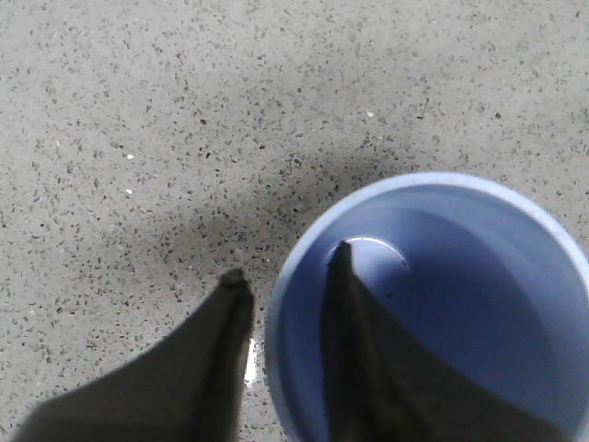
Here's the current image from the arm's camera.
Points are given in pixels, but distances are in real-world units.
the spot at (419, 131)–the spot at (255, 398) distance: 14.4 centimetres.
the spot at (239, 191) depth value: 21.2 centimetres.
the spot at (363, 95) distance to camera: 21.7 centimetres.
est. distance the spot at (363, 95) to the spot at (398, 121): 2.1 centimetres.
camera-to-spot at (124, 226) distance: 21.0 centimetres.
